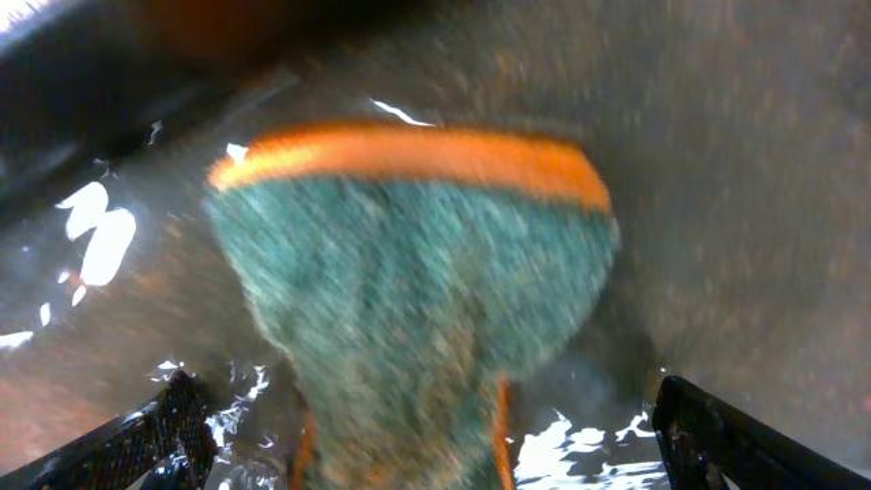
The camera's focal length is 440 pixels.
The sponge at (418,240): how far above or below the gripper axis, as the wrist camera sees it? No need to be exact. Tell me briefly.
36mm up.

